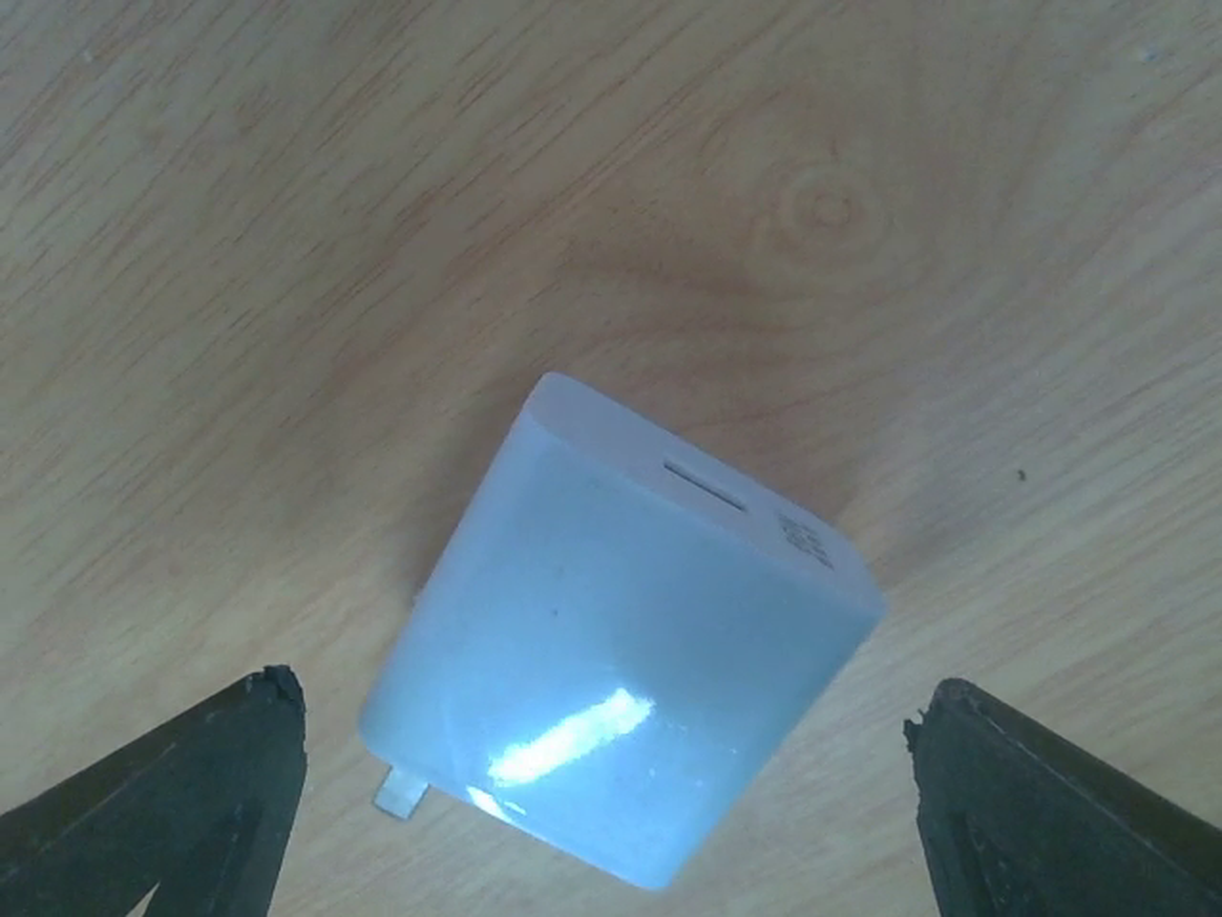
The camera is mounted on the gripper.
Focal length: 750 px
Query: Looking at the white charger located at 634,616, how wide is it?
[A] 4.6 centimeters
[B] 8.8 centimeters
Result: A
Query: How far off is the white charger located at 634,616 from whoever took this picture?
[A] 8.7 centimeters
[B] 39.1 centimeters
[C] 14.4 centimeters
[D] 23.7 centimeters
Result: A
